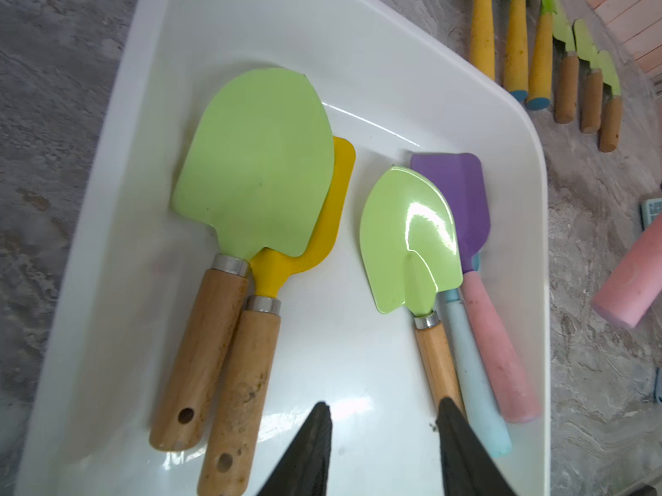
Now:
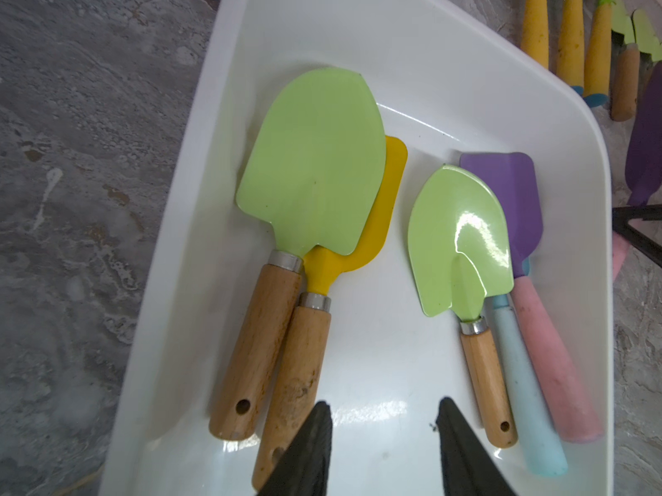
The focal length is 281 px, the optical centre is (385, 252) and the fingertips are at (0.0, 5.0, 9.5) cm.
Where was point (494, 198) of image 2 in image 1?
[442, 198]
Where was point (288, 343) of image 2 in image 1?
[234, 348]
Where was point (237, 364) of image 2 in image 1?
[179, 373]
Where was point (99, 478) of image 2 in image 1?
out of view
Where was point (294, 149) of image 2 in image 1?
[235, 150]
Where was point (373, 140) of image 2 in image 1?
[320, 141]
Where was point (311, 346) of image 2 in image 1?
[259, 350]
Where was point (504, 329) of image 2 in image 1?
[455, 322]
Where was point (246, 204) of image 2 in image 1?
[183, 207]
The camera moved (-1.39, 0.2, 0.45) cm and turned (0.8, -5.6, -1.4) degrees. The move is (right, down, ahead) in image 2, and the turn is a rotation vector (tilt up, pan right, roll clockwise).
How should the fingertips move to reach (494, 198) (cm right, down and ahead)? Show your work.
Same point in image 1: (442, 198)
Lens distortion: small
Corrected for the turn = (442, 198) rotated by (-0.8, 5.6, 1.4) degrees = (472, 203)
Disparity in x = 472 - 494 = -22 px
Pixels from centre = 472 - 385 = 87 px
Depth = (focal length · move right - pixels from centre · move ahead) / disparity = (281 · (-1.39) - 87 · 0.45) / (-22) = (-390.59 - 39.15) / (-22) = -429.74 / (-22) = 19.5 cm
Right of the camera ≈ 7.6 cm
Down from the camera ≈ -3.5 cm
Offset = (right, down, depth) - fingertips = (7.6, -3.5, 19.5) - (0.0, 5.0, 9.5) = (7.6, -8.5, 10.0) cm
Between the fingers? no
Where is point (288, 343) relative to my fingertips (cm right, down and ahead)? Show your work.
Same point in image 1: (234, 348)
Lens distortion: small
Corrected for the turn = (234, 348) rotated by (-0.8, 5.6, 1.4) degrees = (265, 345)
Disparity in x = 265 - 288 = -23 px
Pixels from centre = 265 - 385 = -120 px
Depth = (focal length · move right - pixels from centre · move ahead) / disparity = (281 · (-1.39) - (-120) · 0.45) / (-23) = (-390.59 - (-54)) / (-23) = -336.59 / (-23) = 14.6 cm
Right of the camera ≈ -5.1 cm
Down from the camera ≈ 4.5 cm
Offset = (right, down, depth) - fingertips = (-5.1, 4.5, 14.6) - (0.0, 5.0, 9.5) = (-5.1, -0.5, 5.1) cm
Between the fingers? no
